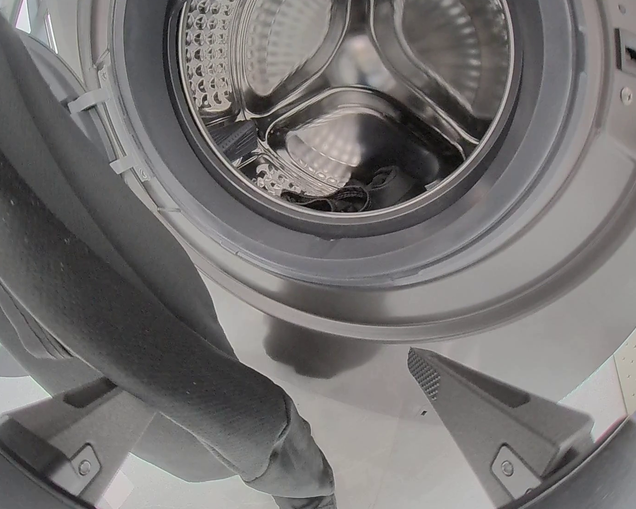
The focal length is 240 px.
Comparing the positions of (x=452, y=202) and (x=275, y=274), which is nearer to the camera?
(x=452, y=202)

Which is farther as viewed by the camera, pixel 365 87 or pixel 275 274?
pixel 365 87

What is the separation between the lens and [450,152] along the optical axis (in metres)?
0.350

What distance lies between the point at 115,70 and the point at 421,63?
1.248ft

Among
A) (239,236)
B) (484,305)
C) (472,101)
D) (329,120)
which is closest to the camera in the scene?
(484,305)

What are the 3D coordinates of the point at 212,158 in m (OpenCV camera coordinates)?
(-0.118, -0.107, 0.239)

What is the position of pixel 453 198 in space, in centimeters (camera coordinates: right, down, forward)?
(10.1, -4.0, 16.4)

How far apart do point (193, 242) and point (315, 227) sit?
0.482ft

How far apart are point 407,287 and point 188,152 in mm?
246

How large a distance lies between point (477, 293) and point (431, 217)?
64 mm

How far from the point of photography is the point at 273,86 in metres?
0.373

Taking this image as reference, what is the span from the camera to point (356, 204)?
270 mm

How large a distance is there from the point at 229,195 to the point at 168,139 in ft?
0.289

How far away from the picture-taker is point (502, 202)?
10.5cm

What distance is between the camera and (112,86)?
14.3 centimetres

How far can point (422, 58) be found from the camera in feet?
0.878

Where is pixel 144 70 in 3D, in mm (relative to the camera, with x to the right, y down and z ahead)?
(-155, -165, 143)

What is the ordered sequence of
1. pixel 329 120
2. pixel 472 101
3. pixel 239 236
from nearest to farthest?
pixel 239 236 < pixel 472 101 < pixel 329 120

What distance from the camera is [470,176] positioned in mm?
155

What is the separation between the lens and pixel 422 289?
0.570ft

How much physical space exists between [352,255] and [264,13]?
1.465ft

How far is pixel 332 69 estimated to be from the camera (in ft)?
1.019
